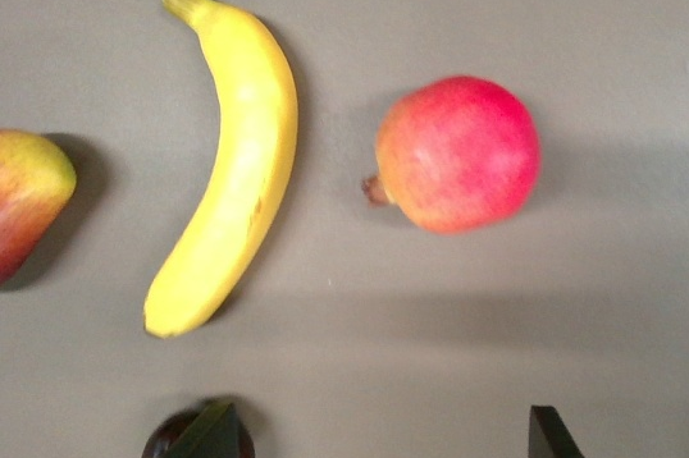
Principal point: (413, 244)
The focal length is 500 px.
Where would the yellow banana be in the camera's coordinate system (x right, y down, z forward)? Give x, y, z in centimeters.
(-9.1, -4.1, 24.7)
Can you work out the 3D position of the red-yellow mango relative to the camera? Please use x right, y down, z forward and give the numbers in centimeters.
(-19.8, -2.6, 25.2)
